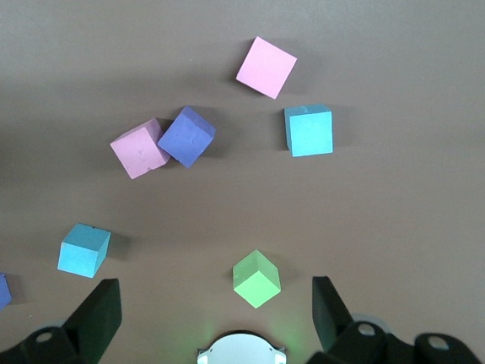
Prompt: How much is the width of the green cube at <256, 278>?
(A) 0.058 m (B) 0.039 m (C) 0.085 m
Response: (C)

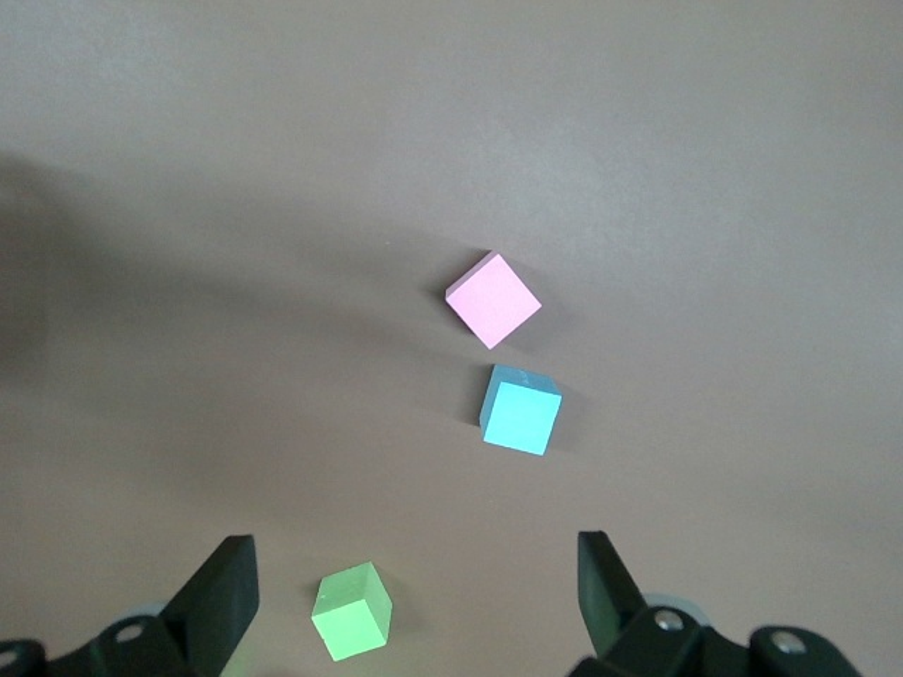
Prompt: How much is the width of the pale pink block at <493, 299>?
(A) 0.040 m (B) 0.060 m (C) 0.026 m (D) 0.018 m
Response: (B)

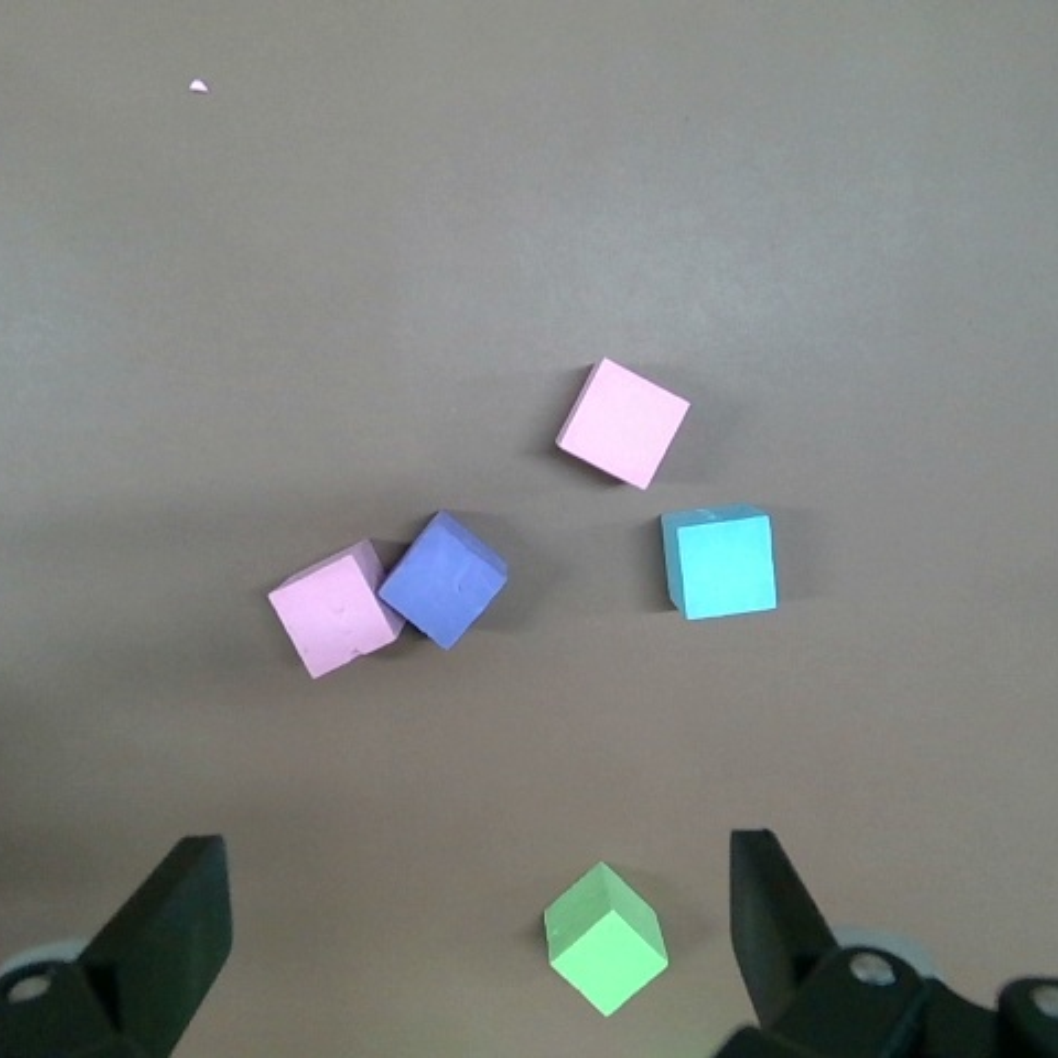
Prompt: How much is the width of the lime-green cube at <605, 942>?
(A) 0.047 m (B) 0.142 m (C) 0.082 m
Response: (C)

